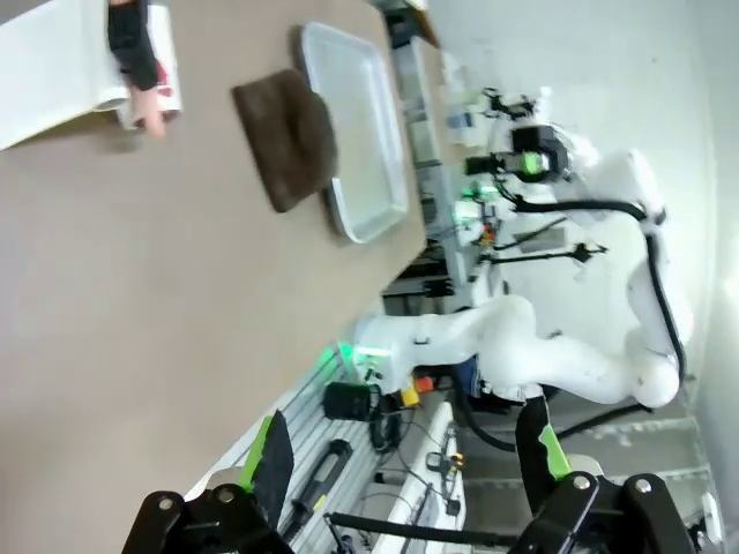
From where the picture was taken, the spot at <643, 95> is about 260.3 cm away.
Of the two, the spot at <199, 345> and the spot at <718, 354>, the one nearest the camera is the spot at <199, 345>.
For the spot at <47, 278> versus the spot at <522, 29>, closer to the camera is the spot at <47, 278>.
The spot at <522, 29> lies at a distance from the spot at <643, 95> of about 112.0 cm.
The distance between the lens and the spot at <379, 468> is 100.9 cm.
